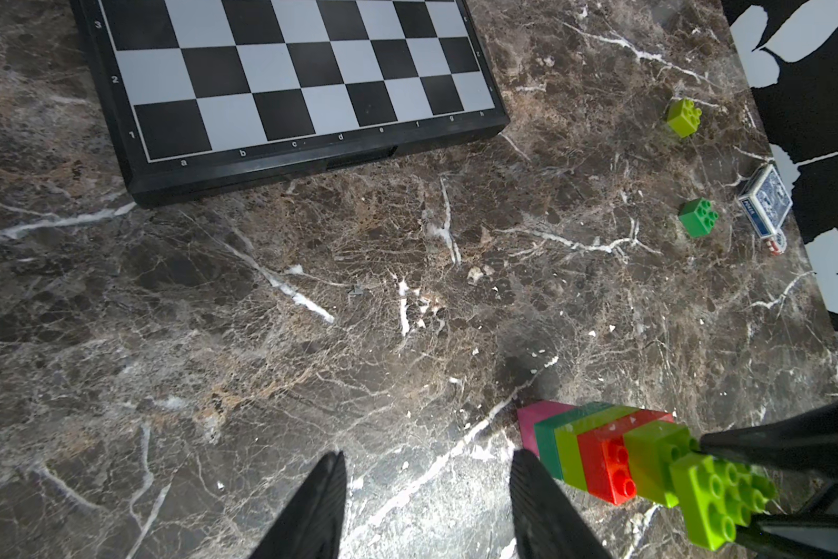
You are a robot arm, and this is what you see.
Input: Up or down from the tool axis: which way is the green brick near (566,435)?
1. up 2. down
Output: 2
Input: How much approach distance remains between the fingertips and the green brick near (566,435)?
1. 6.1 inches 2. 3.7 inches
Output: 2
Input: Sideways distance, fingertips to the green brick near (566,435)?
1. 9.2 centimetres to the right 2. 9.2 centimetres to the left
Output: 1
